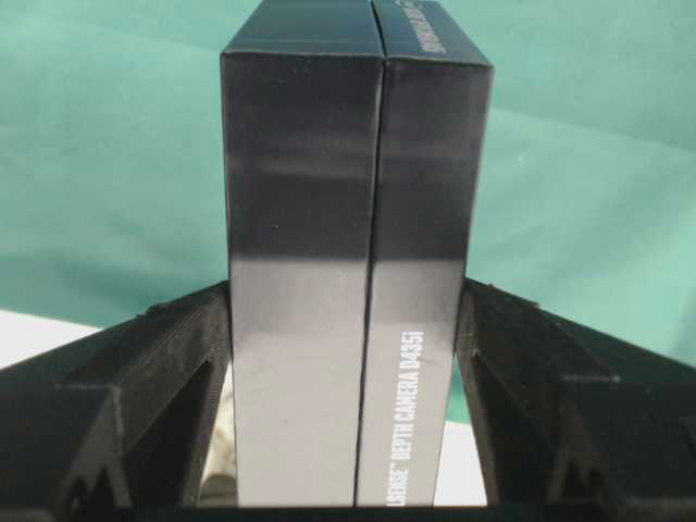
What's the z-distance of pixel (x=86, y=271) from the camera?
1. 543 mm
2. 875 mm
1.
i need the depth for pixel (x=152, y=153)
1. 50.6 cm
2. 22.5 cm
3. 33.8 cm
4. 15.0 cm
1.
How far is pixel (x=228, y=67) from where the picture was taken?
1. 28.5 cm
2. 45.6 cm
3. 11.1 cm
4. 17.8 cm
3.
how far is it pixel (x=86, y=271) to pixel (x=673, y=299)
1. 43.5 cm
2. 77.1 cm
1.
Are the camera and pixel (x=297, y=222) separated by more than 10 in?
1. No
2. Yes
1.
